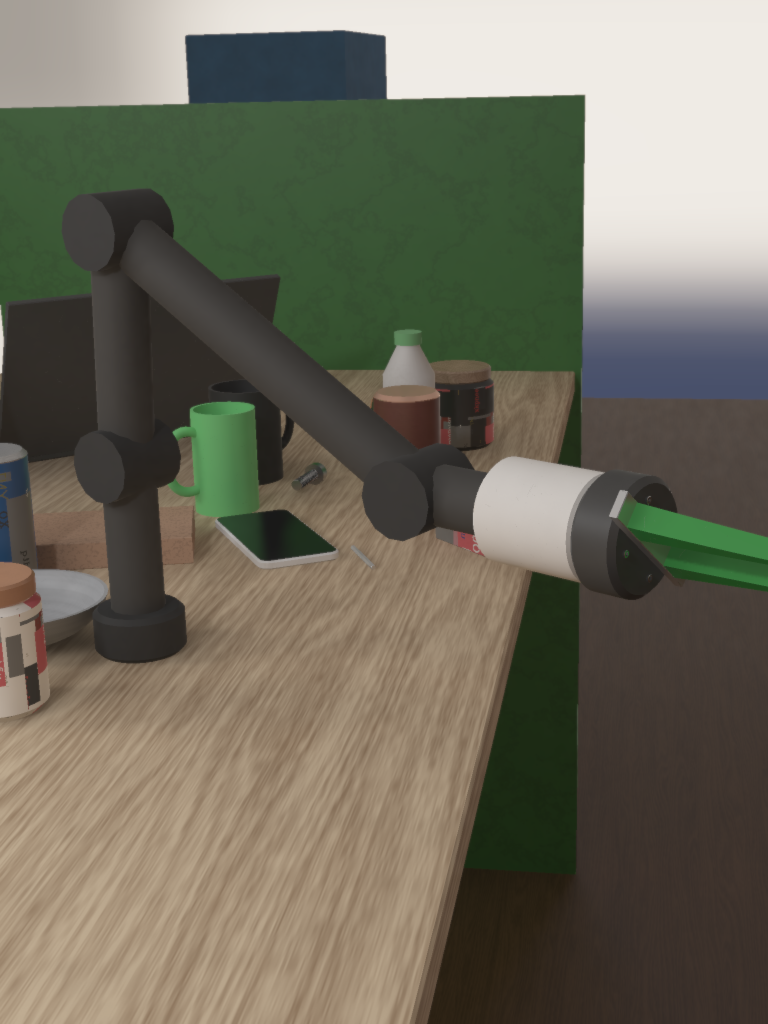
What is the true 3D distance from the jar at 465,403 to the mug at 222,459? Measure in feet. Round it. Tell me briefly.

Best guess: 1 ft.

what's the real distance the bolt at 311,476 to the surface at 169,563
Measure in feet. Round it. Tell me briefly.

Somewhere around 1 ft.

Now determine: the bolt at 311,476 or the surface at 169,563, which is farther from the camera? Answer in a sentence.

My answer is the bolt at 311,476.

Quick one: the phone at 276,539 or the jar at 465,403, which is farther out from the camera? Answer in a sentence.

It would be the jar.

